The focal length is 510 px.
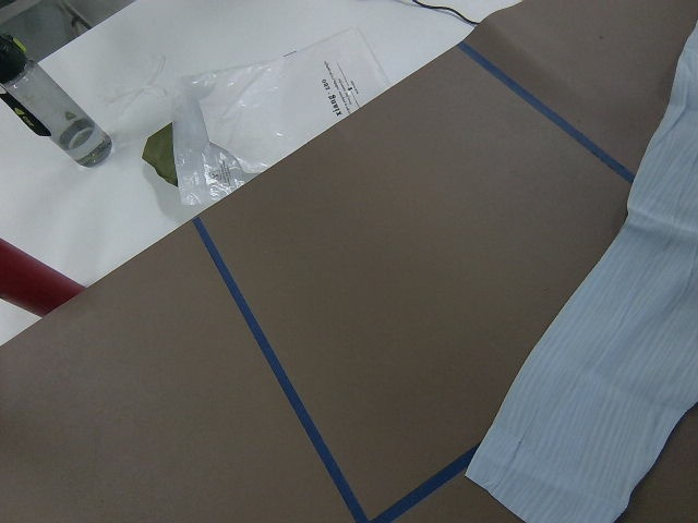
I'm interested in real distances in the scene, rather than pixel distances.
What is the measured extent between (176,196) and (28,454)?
400 millimetres

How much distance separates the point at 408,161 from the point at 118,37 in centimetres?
75.1

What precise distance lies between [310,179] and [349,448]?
12.13 inches

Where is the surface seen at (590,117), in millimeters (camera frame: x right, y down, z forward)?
(262, -161, 551)

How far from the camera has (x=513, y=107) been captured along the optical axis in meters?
0.58

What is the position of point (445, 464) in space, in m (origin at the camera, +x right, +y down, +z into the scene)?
(0.082, 0.171, 0.432)

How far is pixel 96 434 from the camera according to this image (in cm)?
52.1

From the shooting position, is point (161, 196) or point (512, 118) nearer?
point (512, 118)

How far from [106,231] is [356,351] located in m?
0.49

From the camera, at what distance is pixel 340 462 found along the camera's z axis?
17.84 inches

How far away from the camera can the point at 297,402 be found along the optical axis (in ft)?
1.60

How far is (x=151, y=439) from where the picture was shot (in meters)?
0.50

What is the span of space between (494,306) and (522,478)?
0.499ft

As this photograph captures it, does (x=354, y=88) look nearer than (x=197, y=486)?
No

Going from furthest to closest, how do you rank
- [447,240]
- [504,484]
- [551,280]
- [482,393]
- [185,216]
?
[185,216], [447,240], [551,280], [482,393], [504,484]

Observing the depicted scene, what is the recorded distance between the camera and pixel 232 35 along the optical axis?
3.024 ft

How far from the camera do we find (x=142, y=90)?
0.91m

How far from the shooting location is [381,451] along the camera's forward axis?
44.9 centimetres

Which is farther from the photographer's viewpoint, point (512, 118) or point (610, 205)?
point (512, 118)

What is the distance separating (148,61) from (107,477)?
0.75 meters

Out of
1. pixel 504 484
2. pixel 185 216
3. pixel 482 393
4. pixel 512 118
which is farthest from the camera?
pixel 185 216

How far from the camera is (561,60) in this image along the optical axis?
1.948 feet

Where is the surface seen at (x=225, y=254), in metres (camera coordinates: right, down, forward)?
(-0.143, -0.012, 0.584)
